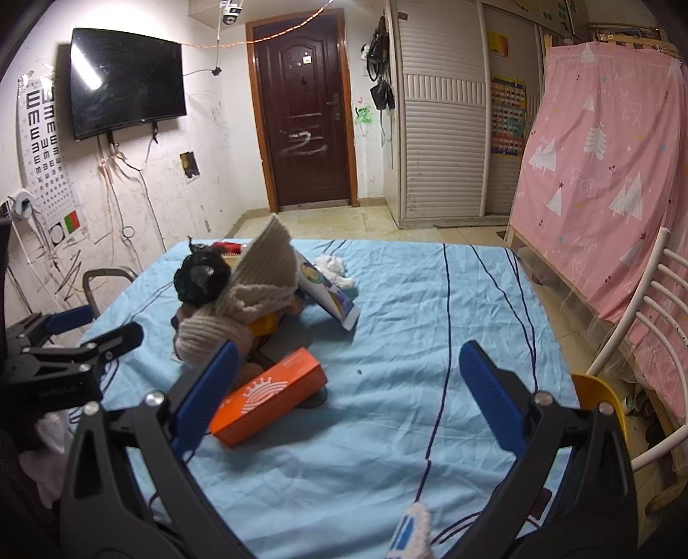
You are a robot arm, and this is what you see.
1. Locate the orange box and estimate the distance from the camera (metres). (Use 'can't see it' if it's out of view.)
269,395, 0.153 metres
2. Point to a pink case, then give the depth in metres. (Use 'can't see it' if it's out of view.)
can't see it
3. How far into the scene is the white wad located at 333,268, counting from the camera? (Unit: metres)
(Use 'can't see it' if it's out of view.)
0.306 metres
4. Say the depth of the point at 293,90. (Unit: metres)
2.023 metres
